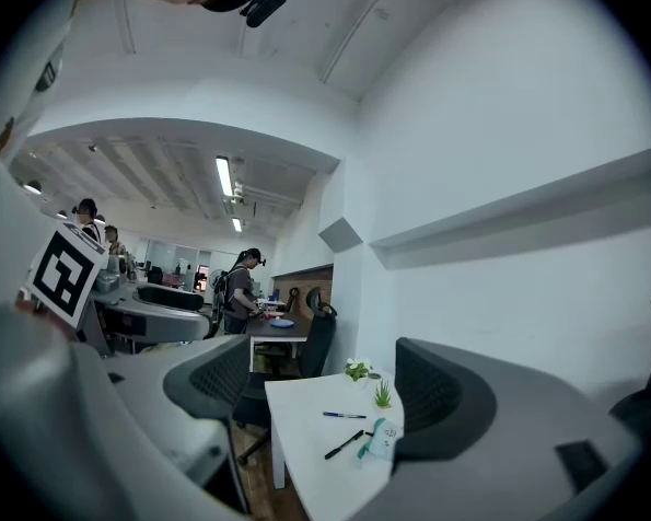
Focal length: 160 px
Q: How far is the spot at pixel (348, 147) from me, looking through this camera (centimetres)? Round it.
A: Around 119 centimetres
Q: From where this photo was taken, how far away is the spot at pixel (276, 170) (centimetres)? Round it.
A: Around 260 centimetres
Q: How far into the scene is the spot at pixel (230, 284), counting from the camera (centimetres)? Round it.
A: Around 142 centimetres
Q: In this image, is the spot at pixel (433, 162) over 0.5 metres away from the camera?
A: Yes
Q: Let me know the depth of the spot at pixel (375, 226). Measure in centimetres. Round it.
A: Around 95 centimetres
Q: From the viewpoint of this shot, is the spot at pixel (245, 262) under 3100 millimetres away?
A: Yes
